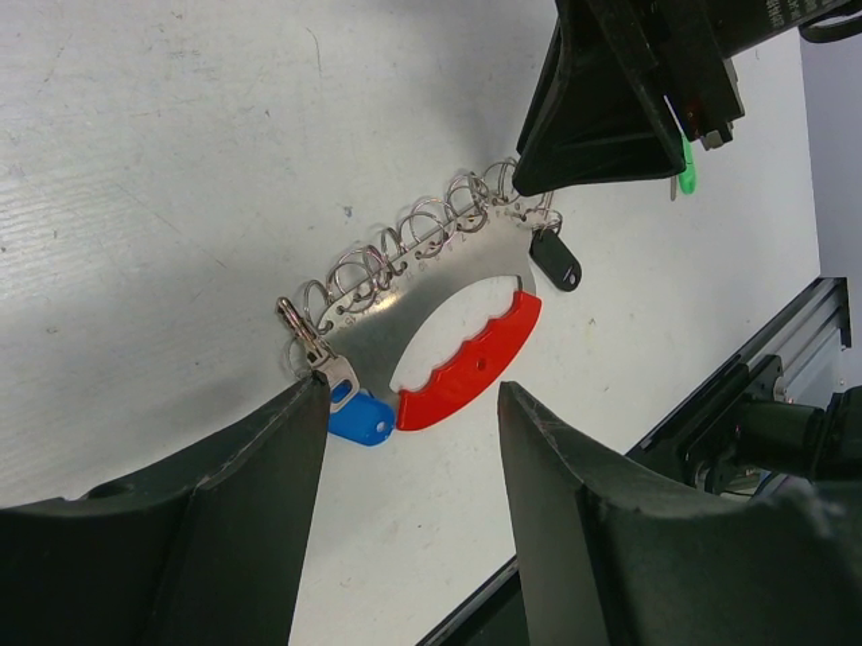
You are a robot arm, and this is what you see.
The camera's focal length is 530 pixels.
estimated depth of the black tag @ (548, 252): 32 centimeters
the black tag @ (548, 252) left/right of gripper: right
